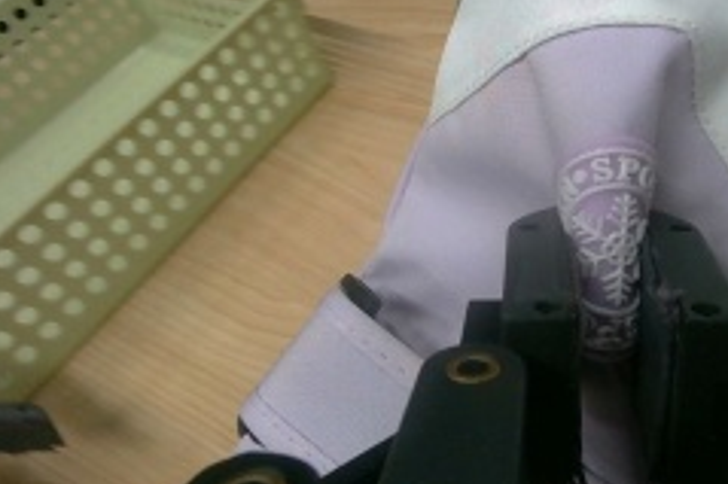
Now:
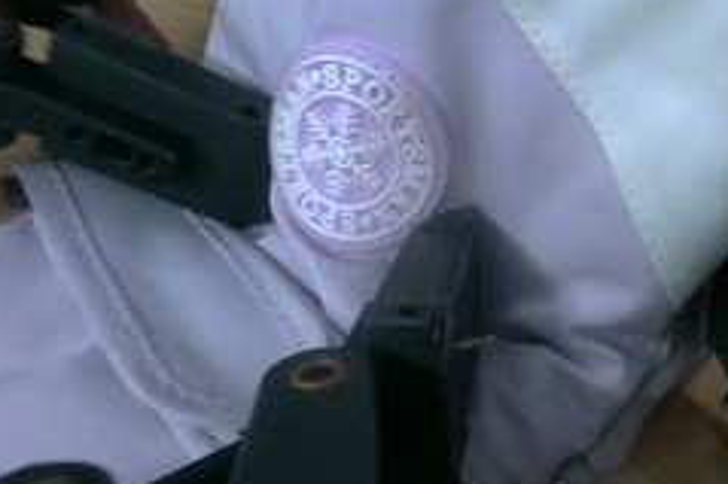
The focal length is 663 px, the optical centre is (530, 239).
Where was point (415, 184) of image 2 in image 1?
hidden
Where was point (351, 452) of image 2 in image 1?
on the gripper
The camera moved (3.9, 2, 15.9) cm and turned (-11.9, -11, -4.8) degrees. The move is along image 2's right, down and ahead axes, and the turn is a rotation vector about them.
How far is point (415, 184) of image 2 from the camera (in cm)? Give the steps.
Match in image 1: hidden, so can't triangulate
Depth ≈ 9.2 cm
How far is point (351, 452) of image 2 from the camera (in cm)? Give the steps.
Match in image 1: it moves with the camera, so can't triangulate
Depth ≈ 5.7 cm
